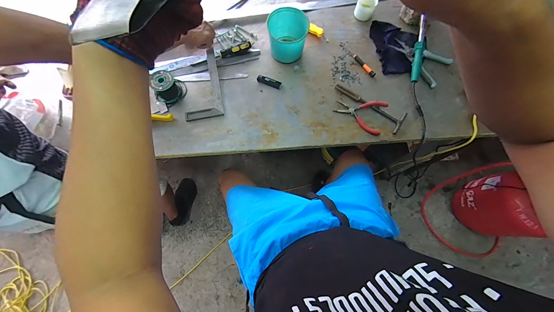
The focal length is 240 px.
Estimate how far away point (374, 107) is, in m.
0.717
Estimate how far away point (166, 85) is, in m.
0.670
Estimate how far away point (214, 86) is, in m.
0.730
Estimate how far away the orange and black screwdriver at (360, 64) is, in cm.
77.2
